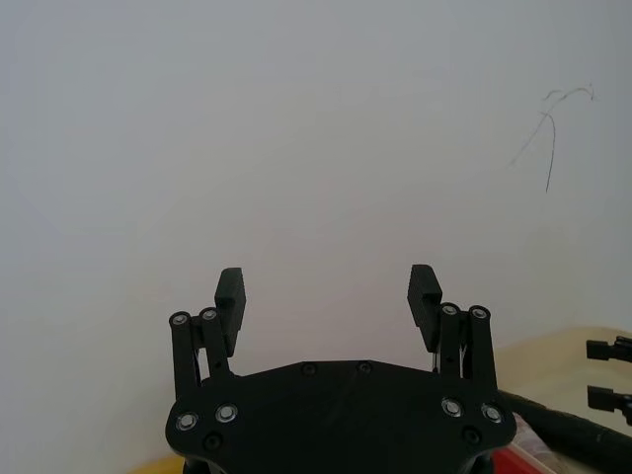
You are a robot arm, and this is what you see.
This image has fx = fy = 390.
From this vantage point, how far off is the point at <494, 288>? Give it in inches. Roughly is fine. 21 inches.
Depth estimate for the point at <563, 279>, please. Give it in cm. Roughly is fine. 60 centimetres.
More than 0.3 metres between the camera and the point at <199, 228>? Yes.
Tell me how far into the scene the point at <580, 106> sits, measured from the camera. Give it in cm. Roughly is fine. 53 centimetres.
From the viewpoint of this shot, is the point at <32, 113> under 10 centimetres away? No.
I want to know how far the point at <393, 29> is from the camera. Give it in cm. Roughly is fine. 41 centimetres.
